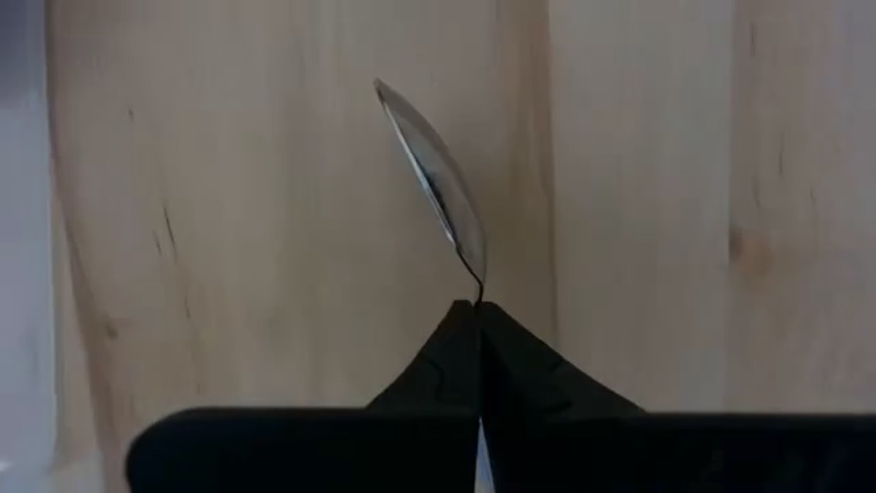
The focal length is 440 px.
Operator: At which pixel can you see the silver spoon, and how far away, in mm?
Robot: (437, 178), 110 millimeters
